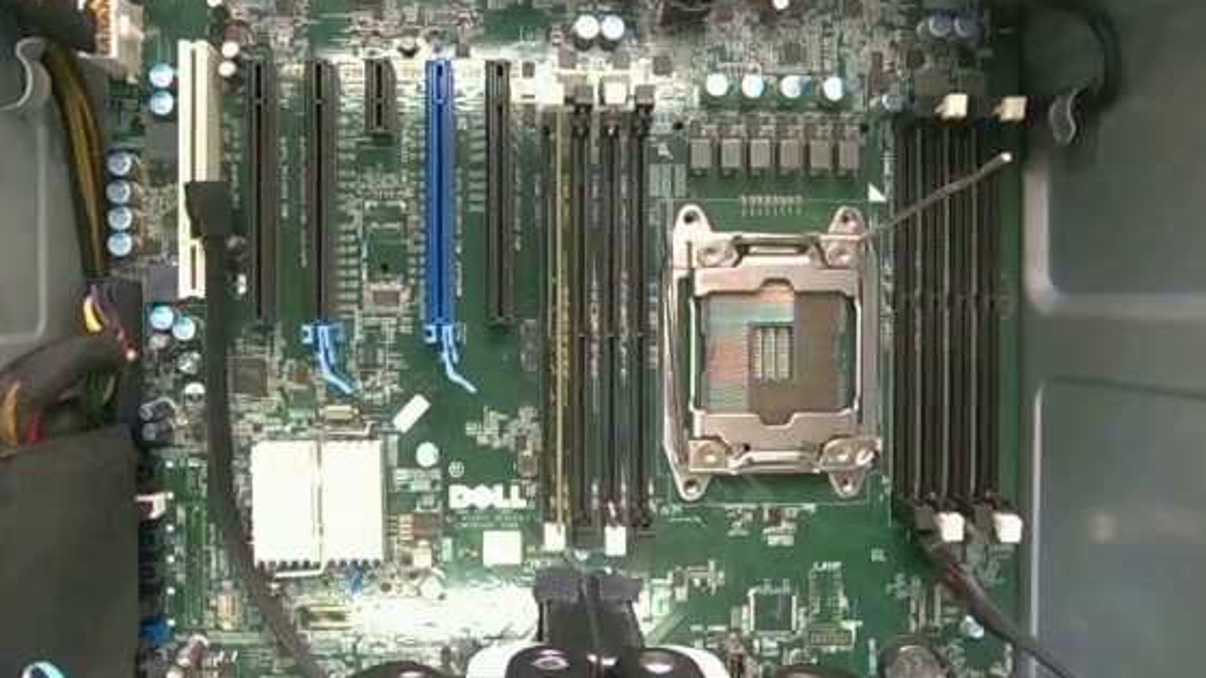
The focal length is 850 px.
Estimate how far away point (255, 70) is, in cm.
28.6
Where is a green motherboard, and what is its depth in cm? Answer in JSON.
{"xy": [484, 355], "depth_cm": 29.7}
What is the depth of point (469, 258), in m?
0.30
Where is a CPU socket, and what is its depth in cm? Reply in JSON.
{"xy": [773, 314], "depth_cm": 29.7}
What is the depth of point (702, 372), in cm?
29.7
